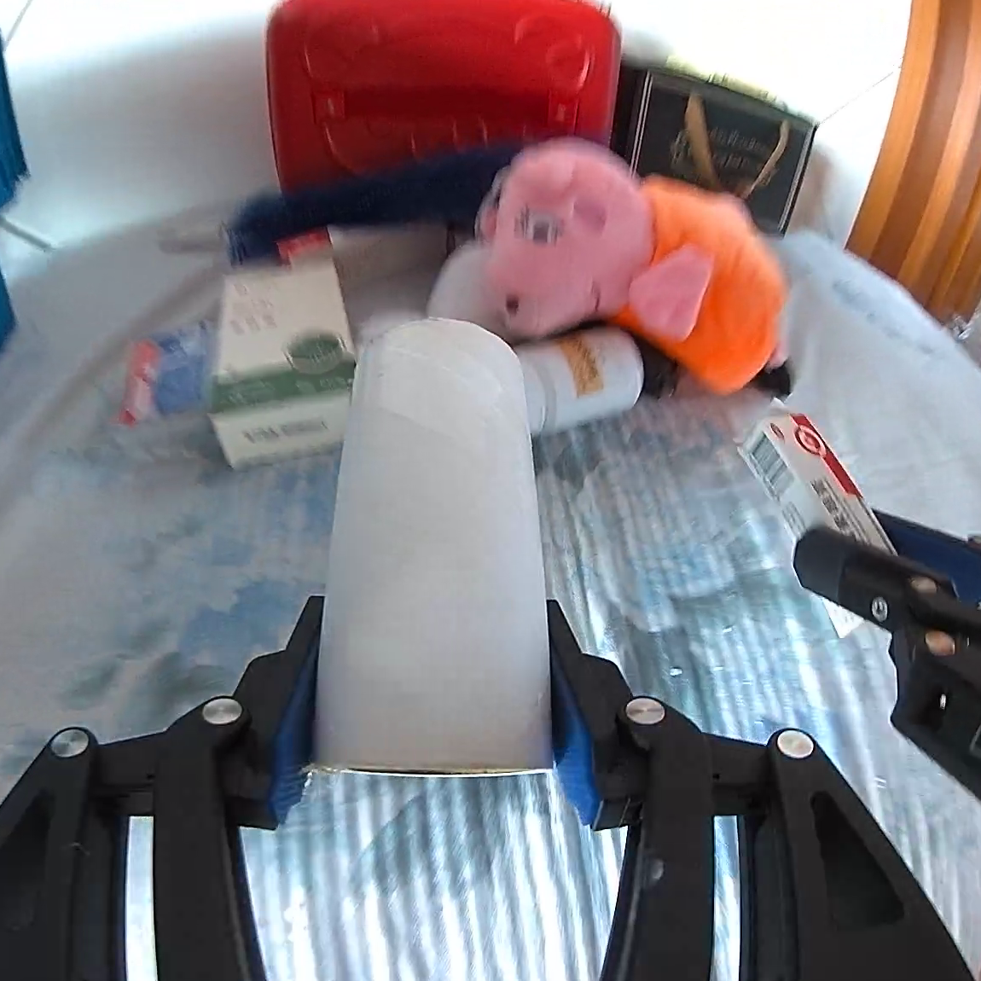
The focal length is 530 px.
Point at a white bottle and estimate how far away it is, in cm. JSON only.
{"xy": [436, 548], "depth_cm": 10.0}
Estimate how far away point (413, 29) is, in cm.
29.1
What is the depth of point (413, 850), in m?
0.150
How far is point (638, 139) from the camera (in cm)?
42.9
